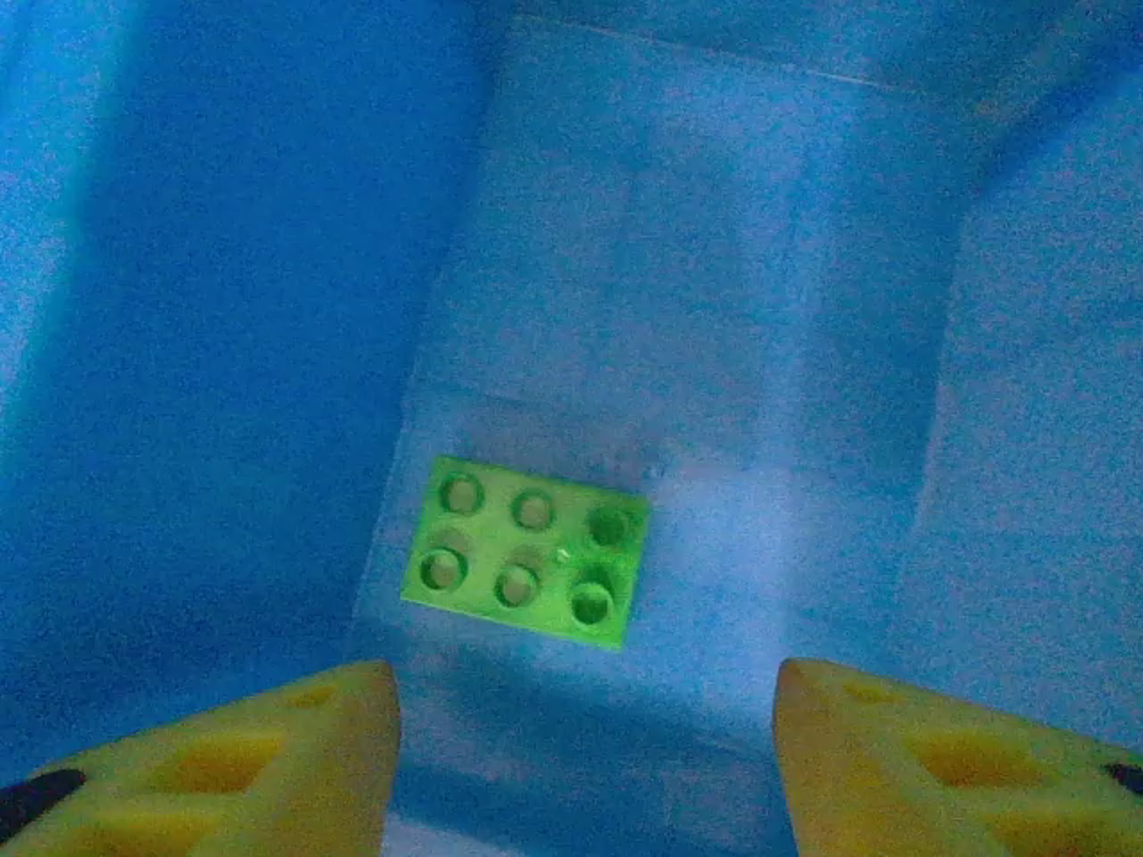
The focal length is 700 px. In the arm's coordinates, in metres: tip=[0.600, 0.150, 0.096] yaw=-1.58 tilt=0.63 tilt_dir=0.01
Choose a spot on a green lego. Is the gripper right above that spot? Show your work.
Green lego: pixel (513, 549)
Where the gripper would land: (587, 648)
Gap right in the picture ~ -0.016 m
Gap up in the picture ~ 0.020 m
Picture right, in the arm's axes = (cos(yaw), sin(yaw)) = (cos(-1.58), sin(-1.58)) = (-0.009, -1.000)
Picture up, in the arm's axes = (-sin(yaw), cos(yaw)) = (1.000, -0.009)
Move = gap right * picture right + gap up * picture up = -0.016 * (-0.009, -1.000) + 0.020 * (1.000, -0.009) = (0.020, 0.016) m
Target = tip + move = (0.600, 0.150) + (0.020, 0.016) = (0.620, 0.166) m
Length of the move = sqrt(0.020**2 + 0.016**2) = 0.026 m
Lined up (within 0.02 m)? 0.026 >= 0.02, so no
